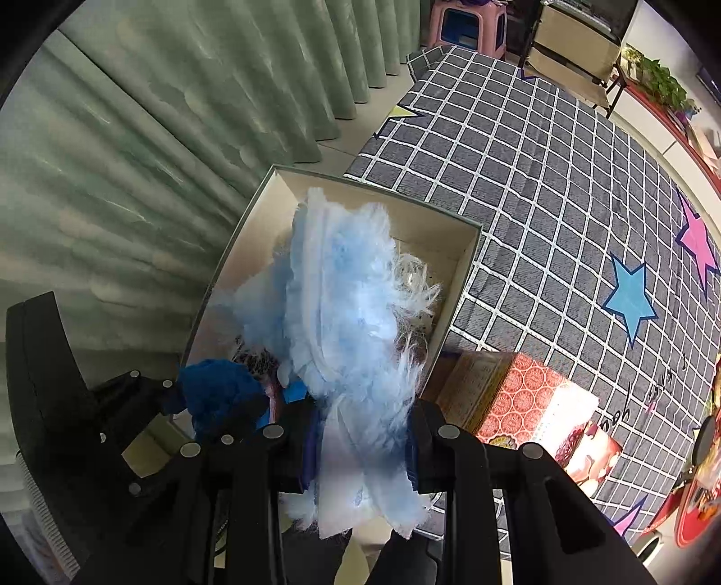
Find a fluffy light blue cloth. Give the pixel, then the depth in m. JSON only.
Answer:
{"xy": [347, 315], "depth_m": 0.089}

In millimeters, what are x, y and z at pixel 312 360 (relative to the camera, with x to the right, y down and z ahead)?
(-16, 17, 88)

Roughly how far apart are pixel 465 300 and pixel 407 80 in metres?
1.269

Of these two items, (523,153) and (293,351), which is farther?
(523,153)

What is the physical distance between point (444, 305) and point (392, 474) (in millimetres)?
187

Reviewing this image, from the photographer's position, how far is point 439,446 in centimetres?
7.3

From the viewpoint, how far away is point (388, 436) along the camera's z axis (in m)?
0.084

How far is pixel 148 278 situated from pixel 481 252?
0.814 m

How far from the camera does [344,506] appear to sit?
8.3cm

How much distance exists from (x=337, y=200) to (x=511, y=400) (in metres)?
0.232

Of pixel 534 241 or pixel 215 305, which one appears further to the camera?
pixel 534 241

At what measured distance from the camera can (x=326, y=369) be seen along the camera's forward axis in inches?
3.46

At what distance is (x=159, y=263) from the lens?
0.605 meters

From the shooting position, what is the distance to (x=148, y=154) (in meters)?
0.409

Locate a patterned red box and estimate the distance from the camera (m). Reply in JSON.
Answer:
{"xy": [517, 396], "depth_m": 0.134}

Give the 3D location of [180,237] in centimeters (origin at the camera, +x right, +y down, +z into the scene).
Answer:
(-54.0, -20.5, 67.2)

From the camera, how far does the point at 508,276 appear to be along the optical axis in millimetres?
283

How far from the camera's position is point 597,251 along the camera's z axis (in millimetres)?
266

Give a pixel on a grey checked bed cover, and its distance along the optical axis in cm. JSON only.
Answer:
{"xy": [540, 202], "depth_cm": 28.7}

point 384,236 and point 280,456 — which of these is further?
point 384,236
